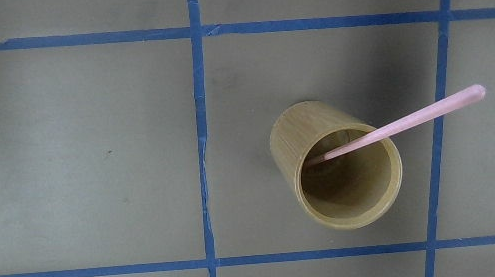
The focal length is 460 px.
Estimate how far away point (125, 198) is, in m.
0.475
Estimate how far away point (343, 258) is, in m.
0.505
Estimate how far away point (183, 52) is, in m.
0.441
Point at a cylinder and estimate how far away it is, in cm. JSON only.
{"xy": [346, 191], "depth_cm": 41.0}
